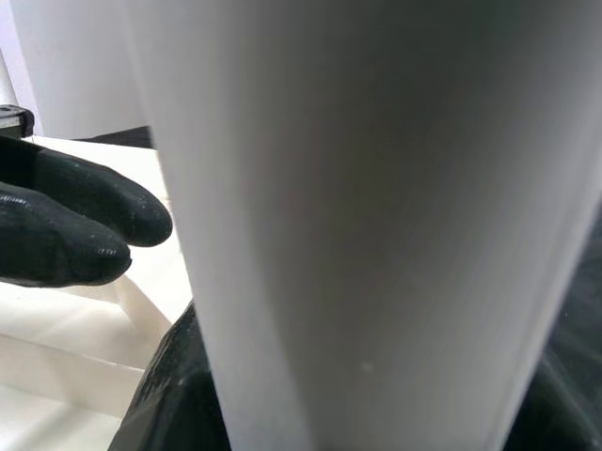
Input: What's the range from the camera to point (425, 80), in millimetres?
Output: 40 mm
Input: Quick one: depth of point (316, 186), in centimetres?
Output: 4.6 cm
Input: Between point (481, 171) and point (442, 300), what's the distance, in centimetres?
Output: 1.8 cm
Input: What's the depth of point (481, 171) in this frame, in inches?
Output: 1.7 in
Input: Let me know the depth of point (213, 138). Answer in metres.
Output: 0.049 m
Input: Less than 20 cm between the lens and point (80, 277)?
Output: Yes
